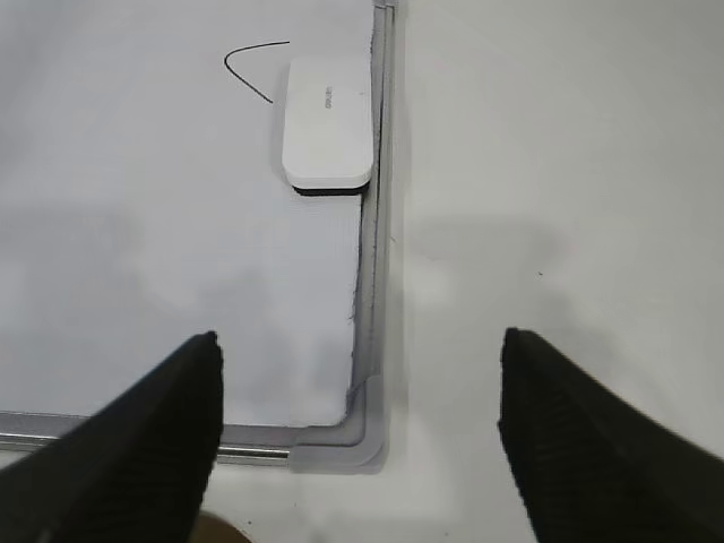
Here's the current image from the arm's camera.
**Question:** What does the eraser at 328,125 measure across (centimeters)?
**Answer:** 6.1 centimeters

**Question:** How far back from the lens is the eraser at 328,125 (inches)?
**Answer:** 15.6 inches

